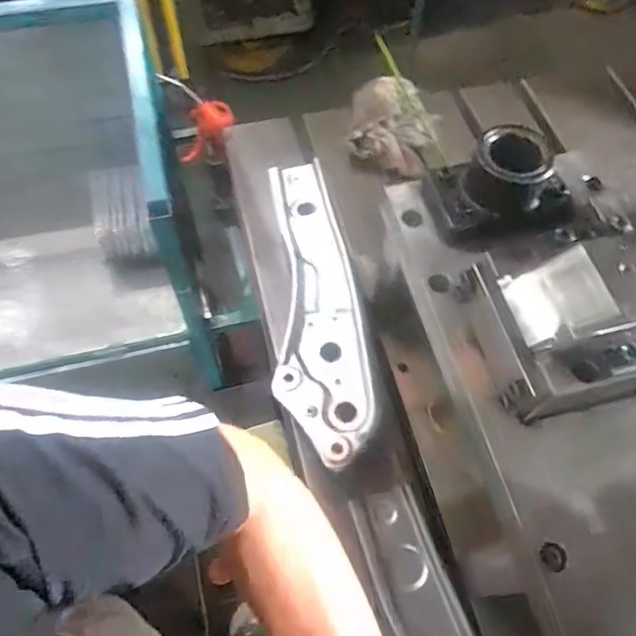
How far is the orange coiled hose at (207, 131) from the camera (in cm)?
92.9
